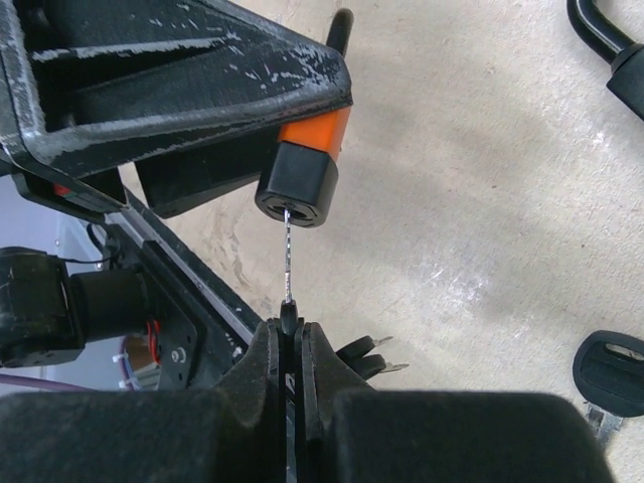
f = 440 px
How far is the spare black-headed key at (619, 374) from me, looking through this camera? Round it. 15 centimetres
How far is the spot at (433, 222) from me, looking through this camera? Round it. 21 centimetres
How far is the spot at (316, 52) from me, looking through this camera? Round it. 12 centimetres
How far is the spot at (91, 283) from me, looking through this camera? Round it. 36 centimetres
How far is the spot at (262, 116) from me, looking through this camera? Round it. 12 centimetres
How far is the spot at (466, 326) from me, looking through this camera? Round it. 20 centimetres
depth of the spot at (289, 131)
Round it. 13 centimetres
